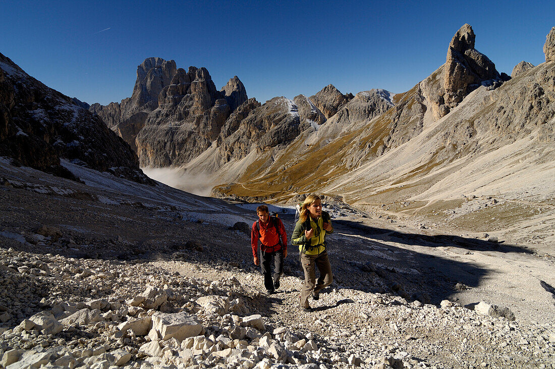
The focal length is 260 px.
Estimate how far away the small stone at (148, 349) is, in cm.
362.5
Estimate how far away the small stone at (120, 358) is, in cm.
328.1
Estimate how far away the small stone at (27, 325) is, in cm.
345.1
